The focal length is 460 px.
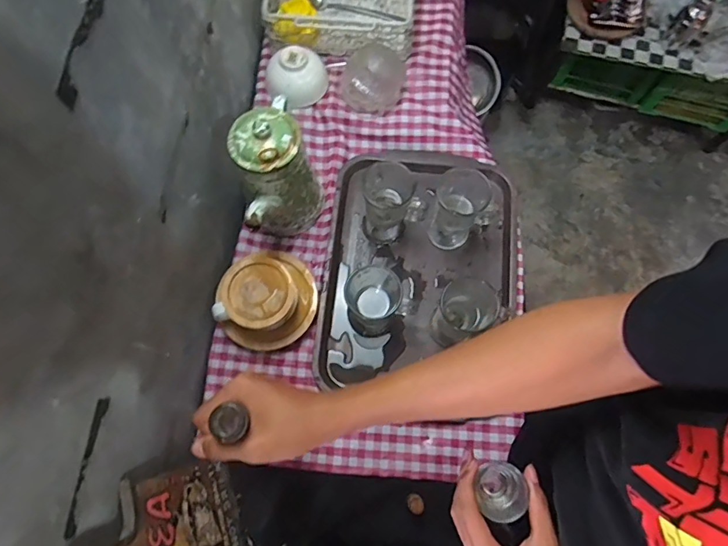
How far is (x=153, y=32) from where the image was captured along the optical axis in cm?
48.4

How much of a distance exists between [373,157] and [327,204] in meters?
0.117

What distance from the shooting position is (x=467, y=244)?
2.574ft

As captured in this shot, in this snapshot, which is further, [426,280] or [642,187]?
[642,187]

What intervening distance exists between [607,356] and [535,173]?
4.915ft

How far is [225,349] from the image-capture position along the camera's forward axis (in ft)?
2.395

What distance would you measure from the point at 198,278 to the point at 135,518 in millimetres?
316

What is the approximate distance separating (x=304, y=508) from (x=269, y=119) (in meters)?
0.561

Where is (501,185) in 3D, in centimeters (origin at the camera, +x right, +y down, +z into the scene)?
(23.6, -15.0, 79.5)

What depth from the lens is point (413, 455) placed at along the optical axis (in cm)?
68.2

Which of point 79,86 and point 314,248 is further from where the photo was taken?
point 314,248

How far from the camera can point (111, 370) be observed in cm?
46.4

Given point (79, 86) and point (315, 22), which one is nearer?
point (79, 86)

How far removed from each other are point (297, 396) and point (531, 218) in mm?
1404

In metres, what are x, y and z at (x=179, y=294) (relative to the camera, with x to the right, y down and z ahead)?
(-0.249, 0.029, 0.616)

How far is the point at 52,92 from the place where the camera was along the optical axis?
34.9cm

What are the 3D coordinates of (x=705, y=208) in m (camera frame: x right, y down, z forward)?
(1.202, -0.228, 1.644)

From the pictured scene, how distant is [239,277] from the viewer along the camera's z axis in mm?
649

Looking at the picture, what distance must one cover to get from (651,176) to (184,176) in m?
1.680

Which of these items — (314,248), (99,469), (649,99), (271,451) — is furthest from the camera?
(649,99)

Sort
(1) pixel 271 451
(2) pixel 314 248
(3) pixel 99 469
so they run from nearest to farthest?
(1) pixel 271 451
(3) pixel 99 469
(2) pixel 314 248

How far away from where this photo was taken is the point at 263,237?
2.572 feet

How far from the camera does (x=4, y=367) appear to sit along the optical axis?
33.1 cm
